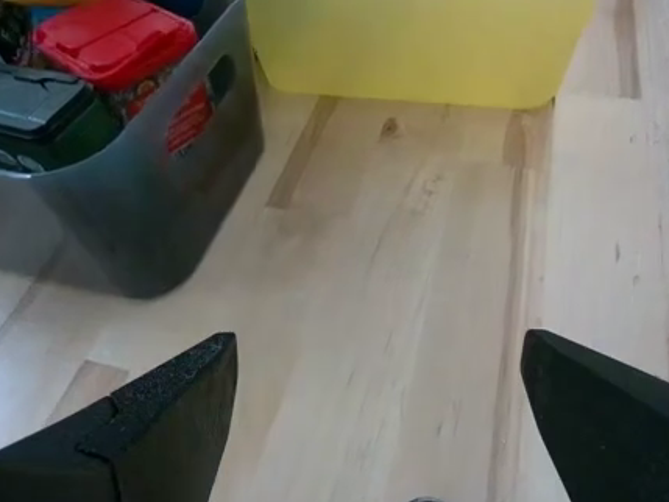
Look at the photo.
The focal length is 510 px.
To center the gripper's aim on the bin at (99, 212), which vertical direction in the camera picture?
Up
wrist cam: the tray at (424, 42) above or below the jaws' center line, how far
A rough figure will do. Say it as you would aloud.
Up: three inches
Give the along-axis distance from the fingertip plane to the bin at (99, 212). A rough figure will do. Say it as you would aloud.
Three inches
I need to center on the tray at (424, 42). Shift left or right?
Right
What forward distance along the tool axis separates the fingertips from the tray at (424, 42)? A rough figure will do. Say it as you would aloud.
Seven inches
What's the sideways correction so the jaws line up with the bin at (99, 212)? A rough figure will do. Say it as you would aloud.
Left: four inches
